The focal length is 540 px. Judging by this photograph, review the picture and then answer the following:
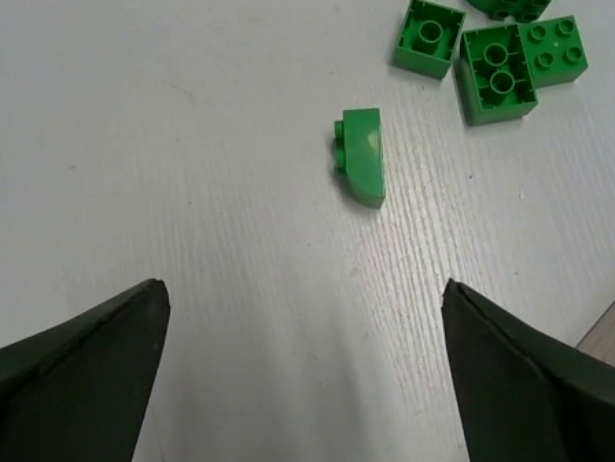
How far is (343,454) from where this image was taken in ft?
0.931

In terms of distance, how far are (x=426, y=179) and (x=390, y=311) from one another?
0.251 ft

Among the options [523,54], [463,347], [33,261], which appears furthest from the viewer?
[33,261]

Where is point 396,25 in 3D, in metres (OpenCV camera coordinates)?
(0.052, -0.121, 0.315)

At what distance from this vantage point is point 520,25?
288 mm

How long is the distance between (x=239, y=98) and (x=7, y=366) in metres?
0.247

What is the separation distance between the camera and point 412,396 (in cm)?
28.6

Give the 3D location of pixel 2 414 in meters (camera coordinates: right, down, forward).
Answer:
(-0.043, 0.026, 0.076)

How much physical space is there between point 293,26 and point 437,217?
0.141 meters

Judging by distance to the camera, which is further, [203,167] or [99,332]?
[203,167]

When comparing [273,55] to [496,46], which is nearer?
[496,46]

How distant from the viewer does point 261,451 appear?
286mm

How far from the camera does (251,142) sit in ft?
1.018

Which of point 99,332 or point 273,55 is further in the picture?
point 273,55

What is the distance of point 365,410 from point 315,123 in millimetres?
162

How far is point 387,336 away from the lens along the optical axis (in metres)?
0.291

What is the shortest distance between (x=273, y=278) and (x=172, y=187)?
7.8cm

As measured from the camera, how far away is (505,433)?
100 millimetres

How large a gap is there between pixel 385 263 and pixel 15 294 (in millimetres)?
207

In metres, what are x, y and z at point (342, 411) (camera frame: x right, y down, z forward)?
(0.019, 0.097, 0.287)

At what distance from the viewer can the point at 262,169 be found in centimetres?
30.8

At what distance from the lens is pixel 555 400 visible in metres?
0.079

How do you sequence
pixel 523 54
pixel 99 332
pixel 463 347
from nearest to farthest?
pixel 99 332 < pixel 463 347 < pixel 523 54
